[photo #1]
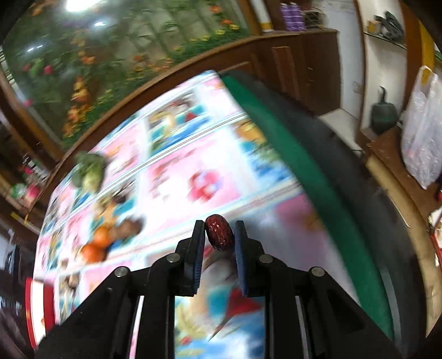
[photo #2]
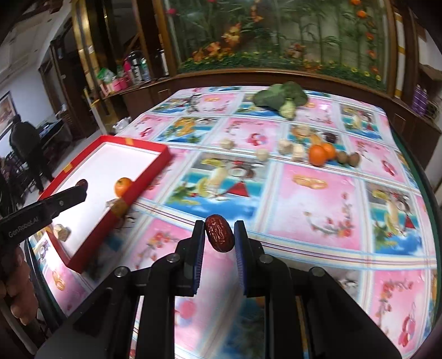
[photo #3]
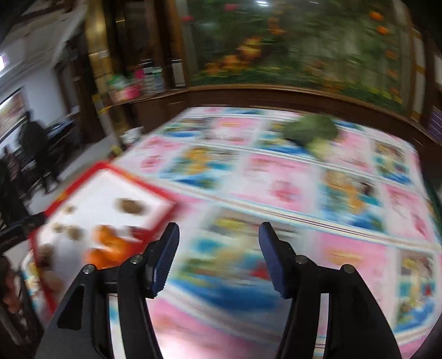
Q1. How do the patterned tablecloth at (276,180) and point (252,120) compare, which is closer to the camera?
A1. the patterned tablecloth at (276,180)

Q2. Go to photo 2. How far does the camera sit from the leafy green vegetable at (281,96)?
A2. around 34.1cm

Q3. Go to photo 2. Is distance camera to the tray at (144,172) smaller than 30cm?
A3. yes

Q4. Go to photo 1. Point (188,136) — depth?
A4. around 26.4cm

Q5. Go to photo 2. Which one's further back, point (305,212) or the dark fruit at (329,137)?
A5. the dark fruit at (329,137)

